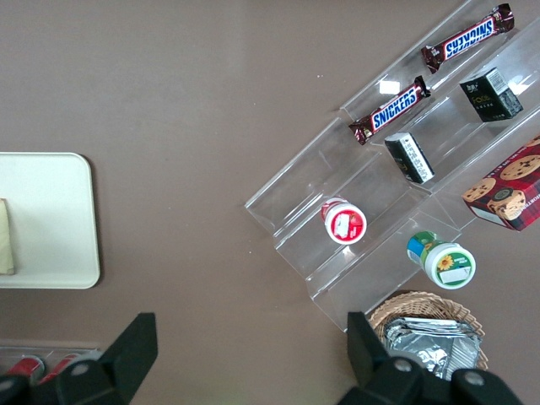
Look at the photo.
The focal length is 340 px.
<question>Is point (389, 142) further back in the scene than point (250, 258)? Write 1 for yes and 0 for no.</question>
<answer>0</answer>
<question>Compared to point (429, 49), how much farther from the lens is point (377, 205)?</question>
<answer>I'd say 0.094 m.</answer>
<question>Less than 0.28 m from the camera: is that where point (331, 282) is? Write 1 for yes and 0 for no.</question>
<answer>0</answer>
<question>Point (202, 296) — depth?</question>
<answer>The depth is 0.647 m.</answer>
